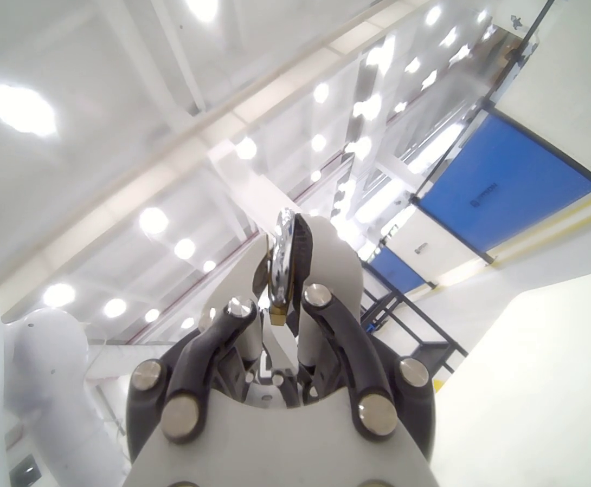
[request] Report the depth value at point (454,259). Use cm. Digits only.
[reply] 341.4
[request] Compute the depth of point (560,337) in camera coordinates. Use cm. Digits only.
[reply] 38.6
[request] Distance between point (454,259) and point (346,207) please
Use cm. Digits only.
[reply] 263.5
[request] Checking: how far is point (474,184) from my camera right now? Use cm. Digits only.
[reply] 248.9
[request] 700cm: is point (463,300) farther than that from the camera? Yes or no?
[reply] No
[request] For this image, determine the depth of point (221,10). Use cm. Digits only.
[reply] 211.3
